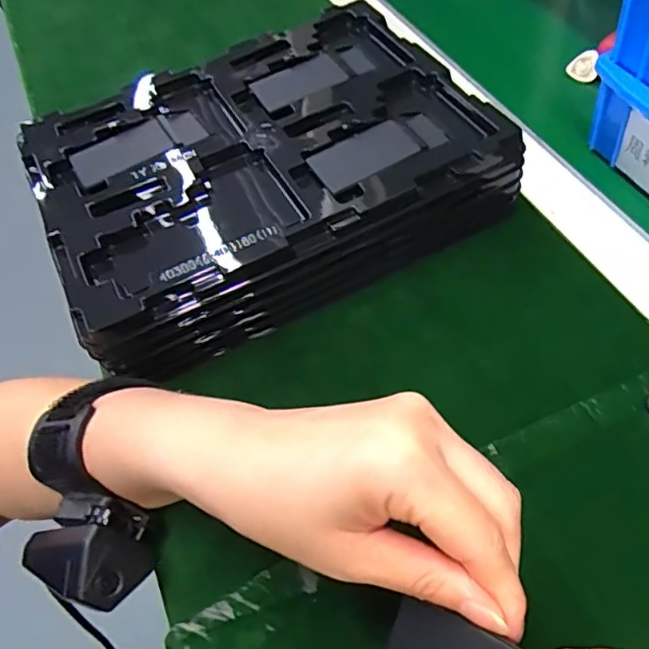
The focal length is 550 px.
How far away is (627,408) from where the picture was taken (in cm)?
26.7

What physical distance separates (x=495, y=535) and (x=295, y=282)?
0.633 feet

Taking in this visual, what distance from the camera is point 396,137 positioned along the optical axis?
345 millimetres

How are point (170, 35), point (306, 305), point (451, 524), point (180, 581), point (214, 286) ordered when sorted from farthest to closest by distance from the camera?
point (170, 35)
point (306, 305)
point (214, 286)
point (180, 581)
point (451, 524)

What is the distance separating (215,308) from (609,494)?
0.226 meters

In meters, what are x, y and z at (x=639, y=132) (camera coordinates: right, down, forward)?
(0.204, -0.124, 0.346)

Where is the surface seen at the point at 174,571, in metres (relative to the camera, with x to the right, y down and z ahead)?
(-0.072, 0.120, 0.264)

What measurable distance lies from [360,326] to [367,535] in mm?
164

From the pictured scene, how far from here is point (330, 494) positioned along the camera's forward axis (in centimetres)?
17.1

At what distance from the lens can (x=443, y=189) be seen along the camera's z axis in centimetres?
33.0

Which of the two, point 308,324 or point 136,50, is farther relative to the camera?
point 136,50

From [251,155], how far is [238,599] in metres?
0.262

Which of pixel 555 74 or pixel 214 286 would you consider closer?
pixel 214 286

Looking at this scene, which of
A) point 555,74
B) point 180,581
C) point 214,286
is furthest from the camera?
point 555,74

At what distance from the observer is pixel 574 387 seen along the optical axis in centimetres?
28.1

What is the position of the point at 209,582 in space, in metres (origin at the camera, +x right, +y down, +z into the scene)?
(-0.054, 0.123, 0.256)

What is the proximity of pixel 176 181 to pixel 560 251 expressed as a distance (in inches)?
9.50

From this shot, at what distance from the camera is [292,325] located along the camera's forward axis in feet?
1.123

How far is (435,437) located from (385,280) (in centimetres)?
18.6

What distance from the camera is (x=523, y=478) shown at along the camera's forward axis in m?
0.258

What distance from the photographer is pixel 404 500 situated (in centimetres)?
16.6

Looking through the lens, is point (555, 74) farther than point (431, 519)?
Yes

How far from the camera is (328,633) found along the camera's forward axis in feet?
0.763
